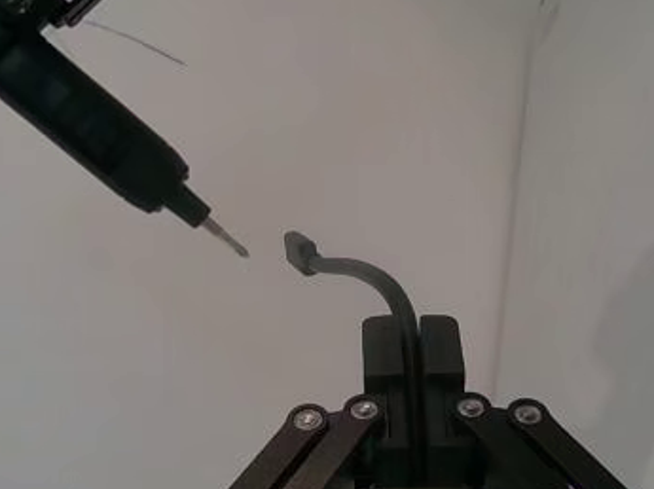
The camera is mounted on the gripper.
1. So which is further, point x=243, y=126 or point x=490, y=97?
Point x=490, y=97 is the farther one.
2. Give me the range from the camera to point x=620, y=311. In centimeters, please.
Point x=620, y=311 sits about 51.1cm away.
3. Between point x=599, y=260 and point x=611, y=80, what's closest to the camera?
Point x=599, y=260 is closer.
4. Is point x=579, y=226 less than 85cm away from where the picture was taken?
yes
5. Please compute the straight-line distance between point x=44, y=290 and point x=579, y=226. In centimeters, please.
Close to 44.0cm.
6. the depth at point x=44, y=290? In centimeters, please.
Somewhere near 59.0cm.
